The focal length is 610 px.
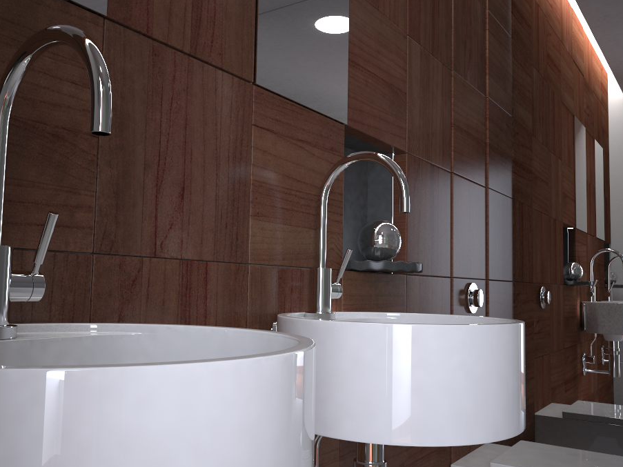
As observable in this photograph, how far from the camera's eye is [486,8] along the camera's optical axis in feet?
7.16

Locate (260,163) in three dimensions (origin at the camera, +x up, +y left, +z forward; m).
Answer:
(0.13, 0.09, 1.09)

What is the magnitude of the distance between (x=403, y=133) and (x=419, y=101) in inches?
5.7

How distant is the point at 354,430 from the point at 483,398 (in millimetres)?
188

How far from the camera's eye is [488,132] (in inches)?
84.3

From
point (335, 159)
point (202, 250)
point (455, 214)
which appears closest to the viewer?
point (202, 250)

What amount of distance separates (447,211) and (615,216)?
0.74 meters

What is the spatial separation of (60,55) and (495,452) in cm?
173

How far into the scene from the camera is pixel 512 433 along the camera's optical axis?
0.90 metres

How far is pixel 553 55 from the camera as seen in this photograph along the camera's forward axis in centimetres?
233

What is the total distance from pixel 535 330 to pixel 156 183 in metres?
1.80

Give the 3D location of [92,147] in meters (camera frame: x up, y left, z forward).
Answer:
(0.11, 0.29, 0.80)

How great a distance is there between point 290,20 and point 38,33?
2.14 feet

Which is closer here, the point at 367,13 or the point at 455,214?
the point at 367,13

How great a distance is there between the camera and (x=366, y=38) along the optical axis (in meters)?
1.44

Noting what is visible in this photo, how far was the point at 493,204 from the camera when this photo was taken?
216cm

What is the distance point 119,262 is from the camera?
2.71 feet

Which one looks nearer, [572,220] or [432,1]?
[432,1]

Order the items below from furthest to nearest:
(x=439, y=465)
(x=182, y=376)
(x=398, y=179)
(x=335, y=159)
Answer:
(x=439, y=465) > (x=335, y=159) > (x=398, y=179) > (x=182, y=376)

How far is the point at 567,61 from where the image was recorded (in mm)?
2298

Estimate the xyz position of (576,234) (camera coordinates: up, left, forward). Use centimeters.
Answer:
(0, -96, 223)

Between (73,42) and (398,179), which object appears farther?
(398,179)

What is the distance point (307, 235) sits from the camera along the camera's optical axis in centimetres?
121
